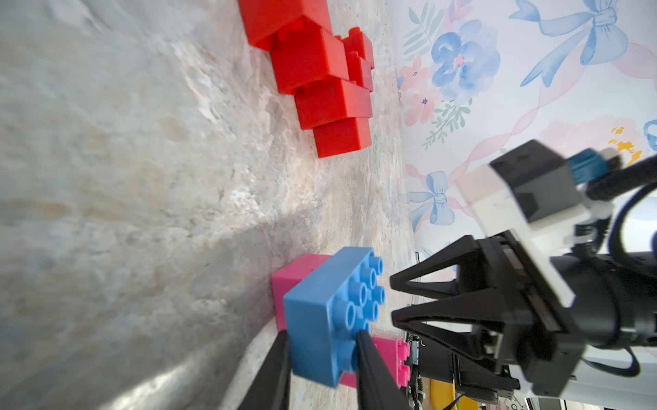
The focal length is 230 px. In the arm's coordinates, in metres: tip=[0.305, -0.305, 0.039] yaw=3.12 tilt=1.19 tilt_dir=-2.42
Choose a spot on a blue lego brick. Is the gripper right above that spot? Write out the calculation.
Blue lego brick: at (320, 316)
Where the gripper would land: (272, 329)
Gap right in the picture ≈ -0.016 m (as if seen from straight overhead; perspective puts the point's pixel right of the landing spot)
Gap up in the picture ≈ 0.013 m
Picture right, in the arm's axes = (cos(yaw), sin(yaw)) = (cos(3.12), sin(3.12)) = (-1.000, 0.022)
Picture up, in the arm's axes = (-sin(yaw), cos(yaw)) = (-0.022, -1.000)
Move = gap right × picture right + gap up × picture up = -0.016 × (-1.000, 0.022) + 0.013 × (-0.022, -1.000) = (0.016, -0.013) m
Target = tip + move = (0.305, -0.305) + (0.016, -0.013) = (0.321, -0.318) m
Distance to move = √(0.016² + (-0.013)²) = 0.021 m
Lined up (within 0.02 m)? 0.021 ≥ 0.02, so no
